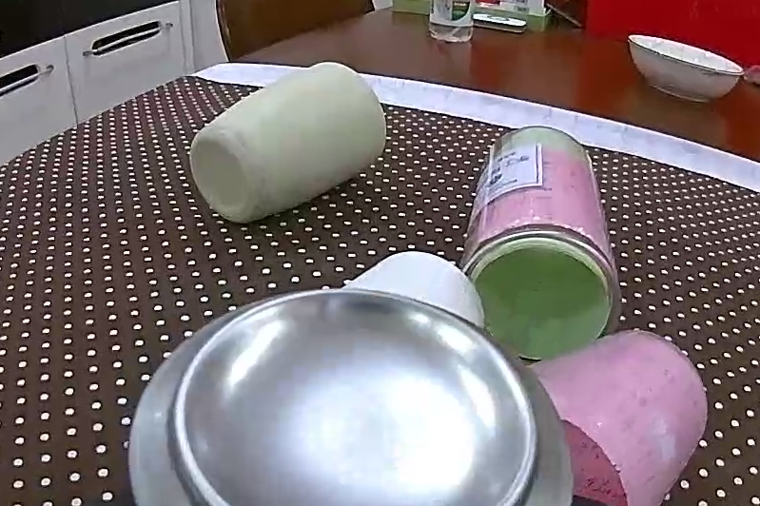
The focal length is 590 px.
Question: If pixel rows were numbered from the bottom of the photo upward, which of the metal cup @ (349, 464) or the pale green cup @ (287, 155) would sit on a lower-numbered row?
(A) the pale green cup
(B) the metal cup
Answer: B

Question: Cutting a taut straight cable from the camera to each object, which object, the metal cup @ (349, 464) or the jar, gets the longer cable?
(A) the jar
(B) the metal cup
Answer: A

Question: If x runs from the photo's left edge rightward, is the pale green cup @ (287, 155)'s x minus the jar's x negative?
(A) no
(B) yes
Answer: B

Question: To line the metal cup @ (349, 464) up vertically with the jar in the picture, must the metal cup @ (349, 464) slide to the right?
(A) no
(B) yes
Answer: B

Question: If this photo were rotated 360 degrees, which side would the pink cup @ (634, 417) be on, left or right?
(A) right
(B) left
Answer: A

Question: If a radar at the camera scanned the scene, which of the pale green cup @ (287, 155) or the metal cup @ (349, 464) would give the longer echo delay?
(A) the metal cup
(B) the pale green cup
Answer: B

